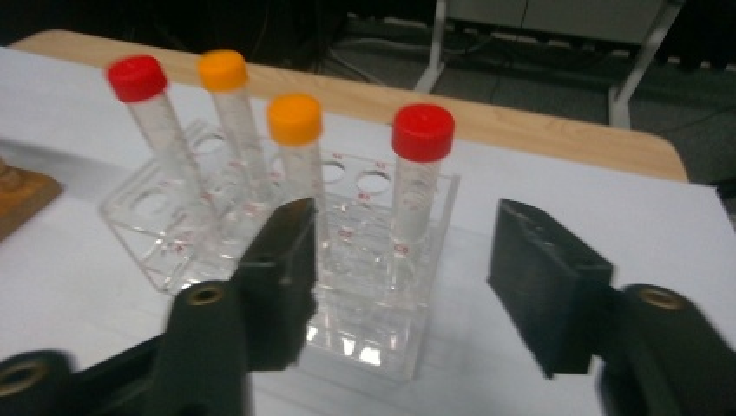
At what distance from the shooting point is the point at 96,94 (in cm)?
38.0

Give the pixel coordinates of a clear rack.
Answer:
(365, 319)

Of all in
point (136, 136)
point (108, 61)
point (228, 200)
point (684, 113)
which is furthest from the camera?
point (684, 113)

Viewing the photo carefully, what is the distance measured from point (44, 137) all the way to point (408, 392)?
371mm

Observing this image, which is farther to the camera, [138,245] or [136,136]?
[136,136]

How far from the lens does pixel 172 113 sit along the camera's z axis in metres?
0.167

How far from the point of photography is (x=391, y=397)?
0.601ft

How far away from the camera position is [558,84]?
1.601m

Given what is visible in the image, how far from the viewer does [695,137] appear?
1.335 metres

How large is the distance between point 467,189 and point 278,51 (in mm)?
1440

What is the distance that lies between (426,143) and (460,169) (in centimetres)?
18.9

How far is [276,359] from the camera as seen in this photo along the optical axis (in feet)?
0.243

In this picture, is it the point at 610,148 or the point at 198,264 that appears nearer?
the point at 198,264

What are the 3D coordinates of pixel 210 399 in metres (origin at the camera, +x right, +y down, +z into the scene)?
(-0.020, 0.025, 0.048)

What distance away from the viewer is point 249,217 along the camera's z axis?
171 millimetres

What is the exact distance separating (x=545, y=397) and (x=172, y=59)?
20.76 inches

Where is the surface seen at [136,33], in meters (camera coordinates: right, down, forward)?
(-0.848, -0.638, 1.373)

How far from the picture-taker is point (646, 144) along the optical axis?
0.354 m
